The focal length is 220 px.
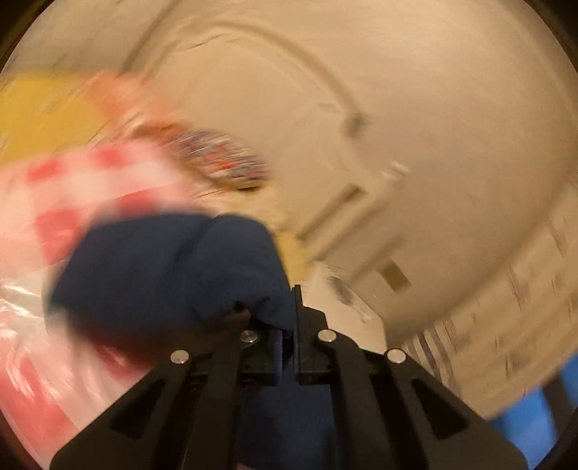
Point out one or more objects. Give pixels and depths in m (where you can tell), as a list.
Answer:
- red-checked cloth (68, 202)
- navy puffer jacket (169, 271): 0.110 m

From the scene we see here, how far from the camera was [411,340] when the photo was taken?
2.893ft

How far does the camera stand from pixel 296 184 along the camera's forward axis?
932 mm

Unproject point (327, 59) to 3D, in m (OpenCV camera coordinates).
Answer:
(0.183, -0.810, 0.760)

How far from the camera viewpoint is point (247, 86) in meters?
0.842

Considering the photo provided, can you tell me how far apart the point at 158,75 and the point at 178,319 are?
4.930ft

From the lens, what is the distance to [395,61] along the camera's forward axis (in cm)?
68.3

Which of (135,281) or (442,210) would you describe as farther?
(442,210)

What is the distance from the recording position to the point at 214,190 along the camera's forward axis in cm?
62.0

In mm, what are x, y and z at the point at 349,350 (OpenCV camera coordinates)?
(22, 40, 71)

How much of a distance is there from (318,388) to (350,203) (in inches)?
32.41

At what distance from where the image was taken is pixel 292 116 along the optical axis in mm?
846

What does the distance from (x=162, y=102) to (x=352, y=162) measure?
96.6 cm

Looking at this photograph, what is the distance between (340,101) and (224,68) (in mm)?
590

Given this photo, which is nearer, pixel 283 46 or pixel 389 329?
pixel 283 46

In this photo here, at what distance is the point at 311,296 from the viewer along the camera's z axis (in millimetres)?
778

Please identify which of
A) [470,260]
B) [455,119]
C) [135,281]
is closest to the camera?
[135,281]

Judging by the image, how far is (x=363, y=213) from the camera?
87.8cm
